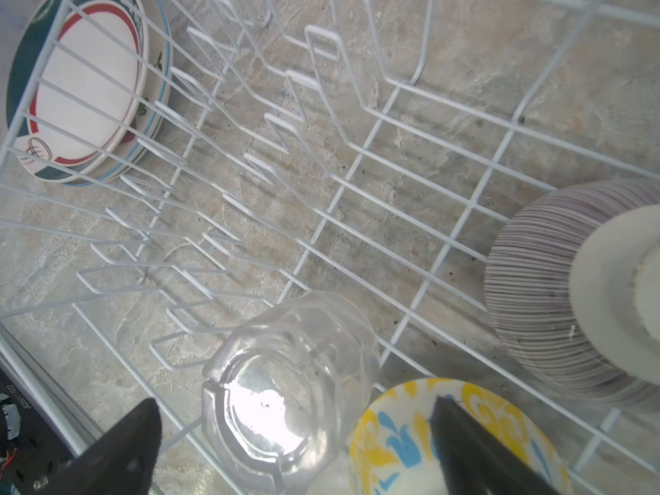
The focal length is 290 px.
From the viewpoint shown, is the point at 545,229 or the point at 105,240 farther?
the point at 105,240

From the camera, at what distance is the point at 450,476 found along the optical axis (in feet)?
0.292

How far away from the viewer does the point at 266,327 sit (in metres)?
0.124

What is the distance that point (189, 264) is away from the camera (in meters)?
0.265

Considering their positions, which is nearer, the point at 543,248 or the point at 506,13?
the point at 543,248

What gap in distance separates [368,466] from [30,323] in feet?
1.347

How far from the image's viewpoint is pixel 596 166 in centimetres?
20.5

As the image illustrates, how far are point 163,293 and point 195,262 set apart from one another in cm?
4.3

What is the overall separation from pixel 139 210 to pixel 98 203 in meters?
0.069

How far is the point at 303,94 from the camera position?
255 mm

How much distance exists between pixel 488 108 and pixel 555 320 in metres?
0.146

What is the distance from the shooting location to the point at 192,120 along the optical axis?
28.0 cm

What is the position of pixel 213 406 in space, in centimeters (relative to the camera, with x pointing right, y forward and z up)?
(-5.1, 12.0, -6.5)

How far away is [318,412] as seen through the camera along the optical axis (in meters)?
0.116

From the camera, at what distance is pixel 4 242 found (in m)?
0.332

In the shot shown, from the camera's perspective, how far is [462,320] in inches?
8.34

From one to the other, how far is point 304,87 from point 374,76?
60 millimetres

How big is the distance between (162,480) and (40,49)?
0.442 m

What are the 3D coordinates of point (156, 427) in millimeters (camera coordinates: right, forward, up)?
(-55, 84, -53)

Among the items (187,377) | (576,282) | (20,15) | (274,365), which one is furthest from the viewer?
(20,15)

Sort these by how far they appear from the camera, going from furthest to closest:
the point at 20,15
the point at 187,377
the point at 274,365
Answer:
the point at 20,15 > the point at 187,377 > the point at 274,365

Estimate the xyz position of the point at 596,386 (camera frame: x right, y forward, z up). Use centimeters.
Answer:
(11.8, 14.4, -5.8)

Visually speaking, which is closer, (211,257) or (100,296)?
(211,257)
